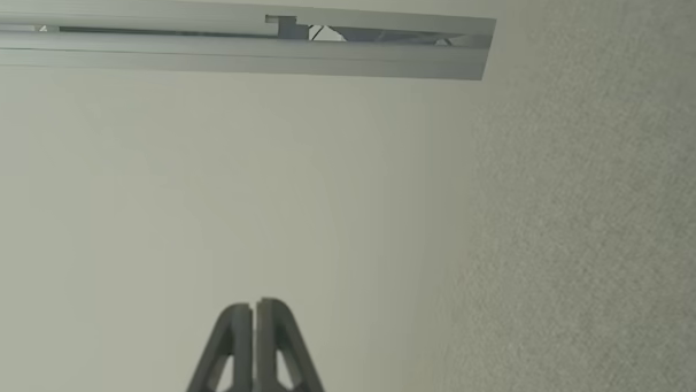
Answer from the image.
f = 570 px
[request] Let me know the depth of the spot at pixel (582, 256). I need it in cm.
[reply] 25.2 centimetres.
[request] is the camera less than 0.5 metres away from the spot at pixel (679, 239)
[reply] Yep.
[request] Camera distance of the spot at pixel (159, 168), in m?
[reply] 0.600 metres.
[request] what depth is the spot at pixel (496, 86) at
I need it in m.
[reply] 0.379 metres.
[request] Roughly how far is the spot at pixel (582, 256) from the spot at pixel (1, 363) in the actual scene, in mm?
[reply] 726 millimetres.
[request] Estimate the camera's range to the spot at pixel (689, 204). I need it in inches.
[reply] 7.8 inches.
